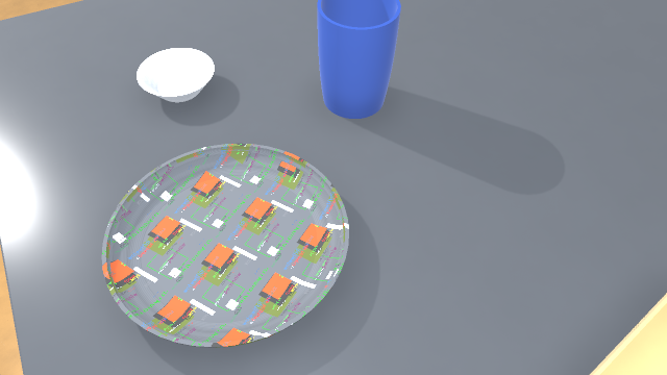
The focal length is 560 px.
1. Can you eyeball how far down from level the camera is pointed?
~51 deg
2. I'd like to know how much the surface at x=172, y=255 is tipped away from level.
~0 deg
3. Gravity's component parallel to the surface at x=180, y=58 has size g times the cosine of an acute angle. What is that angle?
~37 deg
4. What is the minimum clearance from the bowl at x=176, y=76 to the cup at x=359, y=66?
~125 millimetres
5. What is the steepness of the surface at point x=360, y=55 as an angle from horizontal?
~89 deg
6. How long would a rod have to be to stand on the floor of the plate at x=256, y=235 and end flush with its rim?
~18 millimetres
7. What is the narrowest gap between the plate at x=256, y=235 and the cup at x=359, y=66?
~93 millimetres
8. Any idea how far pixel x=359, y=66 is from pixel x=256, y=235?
~204 millimetres
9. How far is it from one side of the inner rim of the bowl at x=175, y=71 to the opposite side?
~83 millimetres
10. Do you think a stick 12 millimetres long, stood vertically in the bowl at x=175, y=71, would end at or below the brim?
Yes
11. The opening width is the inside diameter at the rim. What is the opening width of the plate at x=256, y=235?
~216 millimetres
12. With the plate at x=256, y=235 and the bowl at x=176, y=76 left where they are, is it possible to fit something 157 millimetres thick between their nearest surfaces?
No
